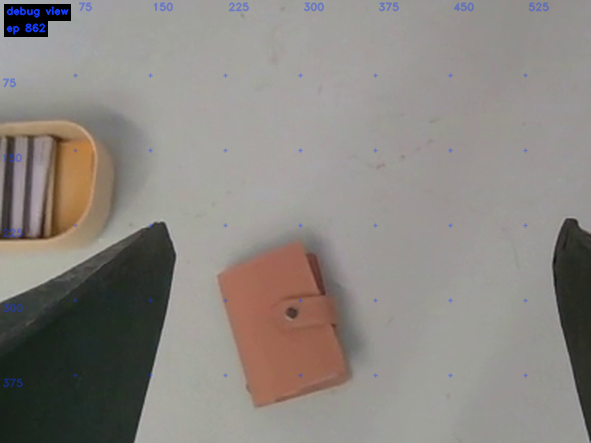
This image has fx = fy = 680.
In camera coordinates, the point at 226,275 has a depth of 54.0 cm.
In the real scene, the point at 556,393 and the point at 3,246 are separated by 44.2 cm, point to point.
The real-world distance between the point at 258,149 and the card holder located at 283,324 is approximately 15.3 cm.
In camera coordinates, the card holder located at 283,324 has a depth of 51.9 cm.
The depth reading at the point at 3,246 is 56.6 cm.
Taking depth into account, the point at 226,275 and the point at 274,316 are 5.0 cm apart.
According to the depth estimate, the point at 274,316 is 52.2 cm from the camera.
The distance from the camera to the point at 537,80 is 55.4 cm.
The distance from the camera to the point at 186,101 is 60.5 cm.
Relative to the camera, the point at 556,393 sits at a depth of 49.7 cm.
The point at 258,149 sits 58.3 cm from the camera.
